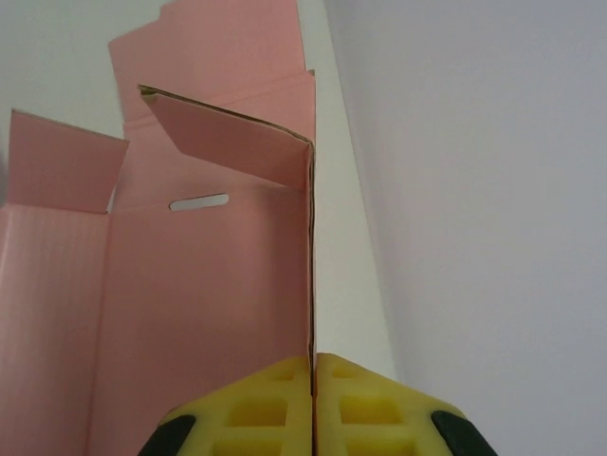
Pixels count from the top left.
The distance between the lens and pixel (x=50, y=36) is 7.5 inches.
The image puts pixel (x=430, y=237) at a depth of 20.2 inches.
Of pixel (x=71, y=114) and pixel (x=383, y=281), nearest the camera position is pixel (x=71, y=114).
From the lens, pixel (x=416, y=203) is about 20.4 inches away.
